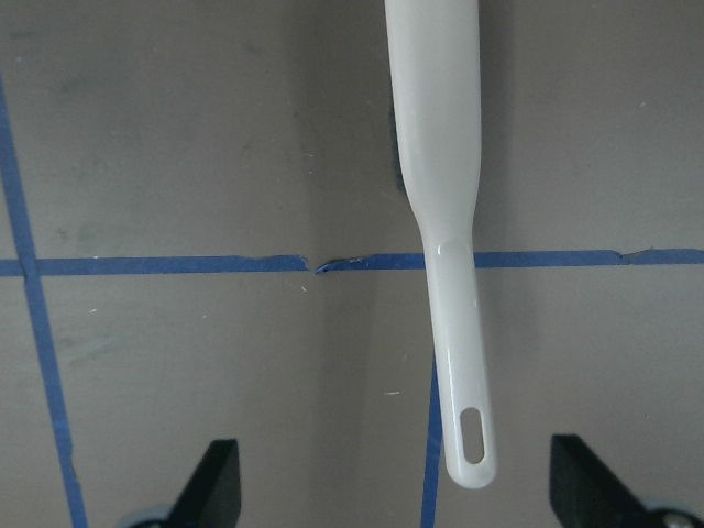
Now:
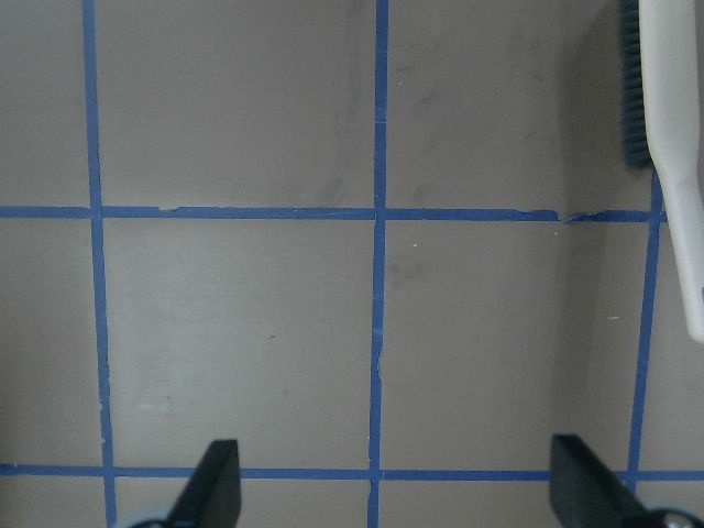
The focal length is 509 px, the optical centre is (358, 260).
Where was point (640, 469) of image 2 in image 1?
out of view
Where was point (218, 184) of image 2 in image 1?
out of view
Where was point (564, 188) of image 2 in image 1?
[311, 224]
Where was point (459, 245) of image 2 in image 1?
[160, 308]
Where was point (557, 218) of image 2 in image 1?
[304, 266]
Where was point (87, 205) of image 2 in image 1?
out of view
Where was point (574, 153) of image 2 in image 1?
[322, 171]
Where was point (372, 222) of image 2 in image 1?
[19, 280]
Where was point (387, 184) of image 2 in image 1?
[32, 222]
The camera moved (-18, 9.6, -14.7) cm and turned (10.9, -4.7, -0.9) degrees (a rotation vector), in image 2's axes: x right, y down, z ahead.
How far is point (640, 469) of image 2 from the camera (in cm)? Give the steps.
Same point in image 1: out of view, so can't triangulate
Depth by eye ≈ 47.0 cm
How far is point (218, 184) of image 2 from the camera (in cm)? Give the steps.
Same point in image 1: out of view, so can't triangulate
Depth by eye ≈ 43.6 cm
